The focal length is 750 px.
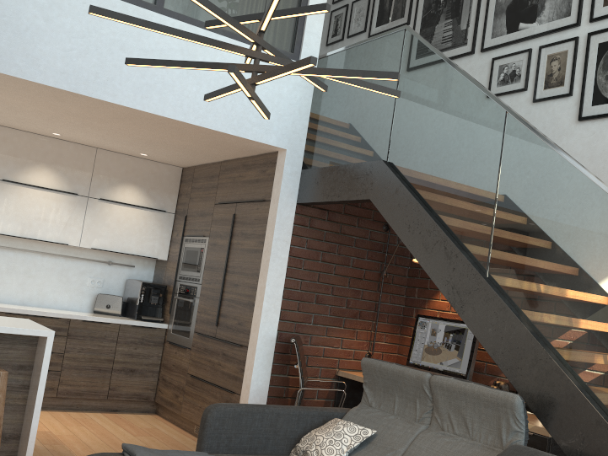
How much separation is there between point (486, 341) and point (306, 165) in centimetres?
248

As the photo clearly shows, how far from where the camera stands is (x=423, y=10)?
6859mm

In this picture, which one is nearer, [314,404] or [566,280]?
[566,280]

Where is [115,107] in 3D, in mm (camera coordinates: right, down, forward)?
(-1302, -834, 5242)

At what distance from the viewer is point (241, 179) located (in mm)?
6399

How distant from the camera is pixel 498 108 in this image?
4.18 m

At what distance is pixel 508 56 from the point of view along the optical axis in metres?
5.80

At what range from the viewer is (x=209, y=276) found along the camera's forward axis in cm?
660

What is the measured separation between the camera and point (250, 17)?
2.81m

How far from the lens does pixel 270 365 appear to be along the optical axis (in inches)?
226

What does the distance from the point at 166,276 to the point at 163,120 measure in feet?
7.92

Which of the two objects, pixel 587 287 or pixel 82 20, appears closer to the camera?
pixel 587 287

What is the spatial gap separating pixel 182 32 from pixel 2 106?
3703 mm

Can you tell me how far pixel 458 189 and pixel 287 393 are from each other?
2337 mm

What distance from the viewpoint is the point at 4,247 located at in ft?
22.9

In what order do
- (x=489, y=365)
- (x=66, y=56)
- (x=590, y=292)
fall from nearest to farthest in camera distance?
(x=590, y=292) → (x=66, y=56) → (x=489, y=365)

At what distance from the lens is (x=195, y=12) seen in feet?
17.9

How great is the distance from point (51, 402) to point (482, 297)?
171 inches

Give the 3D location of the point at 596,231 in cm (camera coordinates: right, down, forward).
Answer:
(139, 2, 348)

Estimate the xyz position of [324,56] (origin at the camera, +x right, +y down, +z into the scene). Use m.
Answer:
(0.16, -1.37, 5.96)

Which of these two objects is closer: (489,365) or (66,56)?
(66,56)

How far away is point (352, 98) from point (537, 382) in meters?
2.70

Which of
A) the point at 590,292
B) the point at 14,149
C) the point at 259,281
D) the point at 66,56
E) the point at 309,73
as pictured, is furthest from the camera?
the point at 14,149
